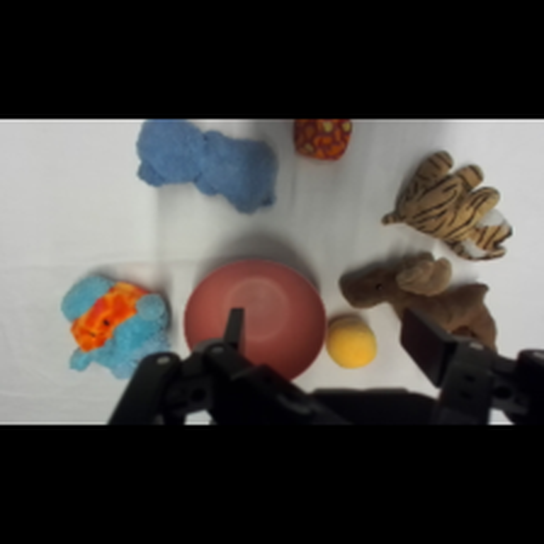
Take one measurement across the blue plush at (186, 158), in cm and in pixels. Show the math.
True size ≈ 13.9 cm
Edge pixels: (139, 145), (272, 183)
Apparent size = √((272 - 139)² + (183 - 145)²) = 138 px
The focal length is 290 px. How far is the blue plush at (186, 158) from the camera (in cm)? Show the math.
Depth = focal length × true size / apparent size = 290 × 13.9 / 138 = 29.2 cm
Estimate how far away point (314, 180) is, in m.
0.37
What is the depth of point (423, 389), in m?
0.46
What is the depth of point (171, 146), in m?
0.29
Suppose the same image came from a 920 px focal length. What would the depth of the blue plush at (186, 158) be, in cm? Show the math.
Depth = focal length × true size / apparent size = 920 × 13.9 / 138 = 92.7 cm
